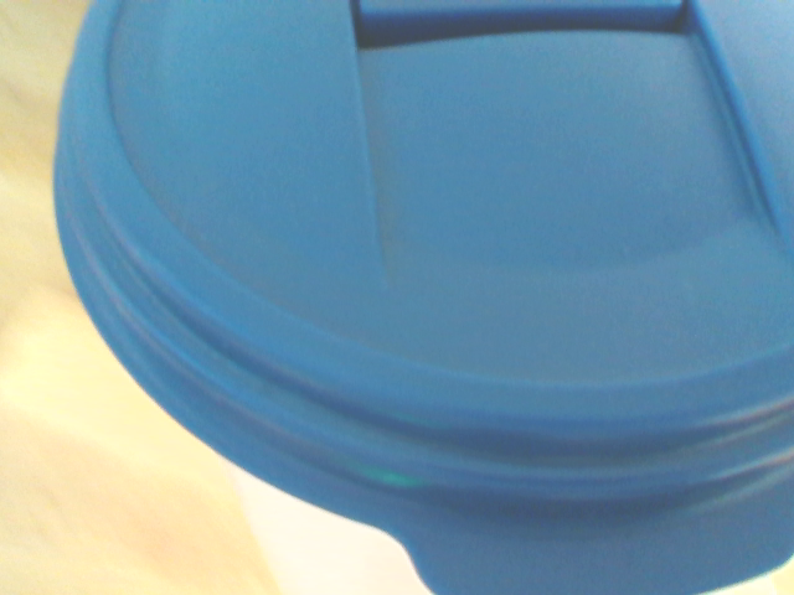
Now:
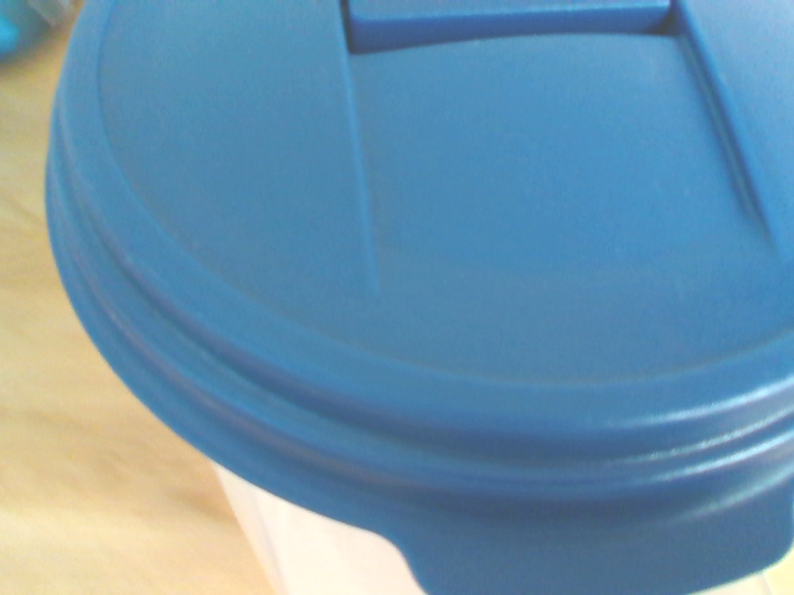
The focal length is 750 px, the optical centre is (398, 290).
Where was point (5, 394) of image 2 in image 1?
[10, 48]
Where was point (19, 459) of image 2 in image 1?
[4, 102]
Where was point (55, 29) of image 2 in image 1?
out of view
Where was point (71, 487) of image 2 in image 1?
[39, 139]
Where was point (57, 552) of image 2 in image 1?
[13, 184]
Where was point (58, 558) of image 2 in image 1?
[12, 189]
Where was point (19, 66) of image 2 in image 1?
out of view
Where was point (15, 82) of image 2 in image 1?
out of view
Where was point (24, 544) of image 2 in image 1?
out of view
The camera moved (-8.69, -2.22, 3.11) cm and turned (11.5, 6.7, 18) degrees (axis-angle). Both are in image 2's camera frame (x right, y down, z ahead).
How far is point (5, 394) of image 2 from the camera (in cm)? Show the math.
Match in image 1: (10, 48)
Lens distortion: small
Corrected for the turn = (10, 48) rotated by (-11.5, -6.7, -18) degrees = (-131, 342)
Parallax in x = -131 - 5 = -136 px
Pixels from centre = -131 - 398 = -529 px
Depth = (focal length * move right - pixels from centre * move ahead) / parallax = (750 * (-8.69) - (-529) * 3.11) / (-136) = (-6517.5 - (-1645.19)) / (-136) = -4872.31 / (-136) = 35.8 cm
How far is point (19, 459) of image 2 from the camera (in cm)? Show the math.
Match in image 1: (4, 102)
Lens distortion: small
Corrected for the turn = (4, 102) rotated by (-11.5, -6.7, -18) degrees = (-127, 398)
Parallax in x = -127 - 19 = -146 px
Pixels from centre = -127 - 398 = -525 px
Depth = (focal length * move right - pixels from centre * move ahead) / parallax = (750 * (-8.69) - (-525) * 3.11) / (-146) = (-6517.5 - (-1632.75)) / (-146) = -4884.75 / (-146) = 33.5 cm
